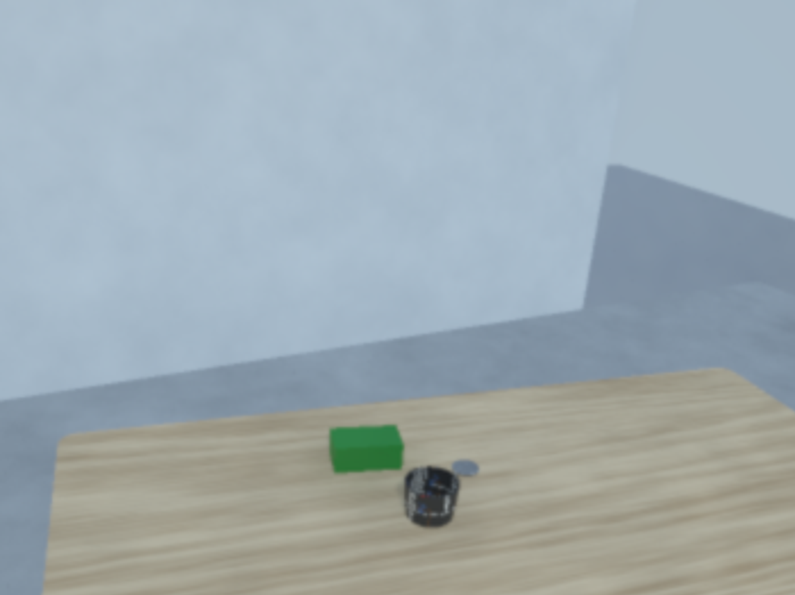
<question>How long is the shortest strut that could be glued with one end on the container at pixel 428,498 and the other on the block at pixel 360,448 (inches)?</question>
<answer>Approx. 1.3 inches</answer>
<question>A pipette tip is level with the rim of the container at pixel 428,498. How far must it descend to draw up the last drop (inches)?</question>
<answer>Approx. 0.7 inches</answer>
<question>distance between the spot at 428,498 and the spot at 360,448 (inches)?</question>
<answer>Approx. 2.8 inches</answer>
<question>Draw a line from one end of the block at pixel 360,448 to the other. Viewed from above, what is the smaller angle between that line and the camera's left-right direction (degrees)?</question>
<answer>Approx. 11°</answer>
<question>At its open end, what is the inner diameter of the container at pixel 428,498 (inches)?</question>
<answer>Approx. 1.2 inches</answer>
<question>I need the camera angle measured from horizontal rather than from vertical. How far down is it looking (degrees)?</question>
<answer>Approx. 21°</answer>
